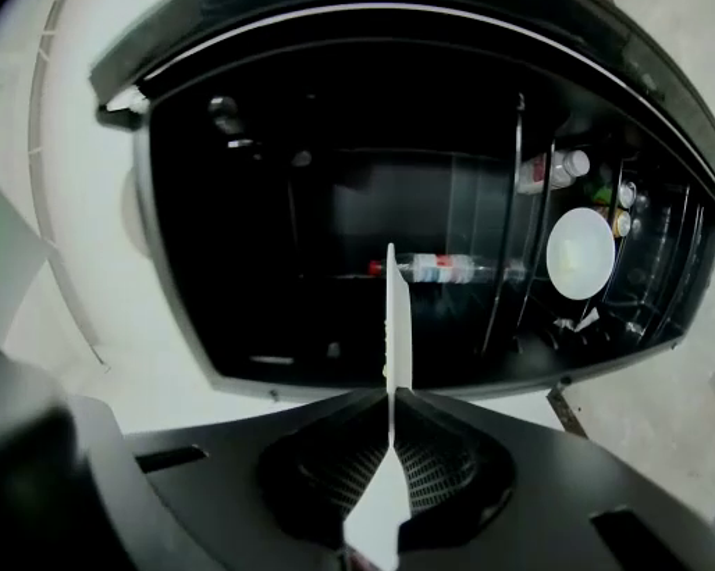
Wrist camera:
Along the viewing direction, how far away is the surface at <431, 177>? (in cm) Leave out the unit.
38.9

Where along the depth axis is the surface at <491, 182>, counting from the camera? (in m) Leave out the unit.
0.362

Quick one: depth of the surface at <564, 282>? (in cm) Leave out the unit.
26.1

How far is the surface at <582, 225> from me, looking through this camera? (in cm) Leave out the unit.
21.3

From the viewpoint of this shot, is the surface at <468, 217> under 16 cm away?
nope

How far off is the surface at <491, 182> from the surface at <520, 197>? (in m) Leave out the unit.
0.081

